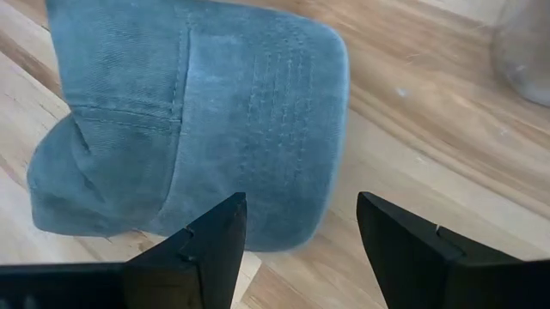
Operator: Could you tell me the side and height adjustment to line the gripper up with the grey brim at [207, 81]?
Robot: Left 0.043 m, up 0.043 m.
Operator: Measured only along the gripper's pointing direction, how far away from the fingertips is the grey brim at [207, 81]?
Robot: Approx. 0.030 m.
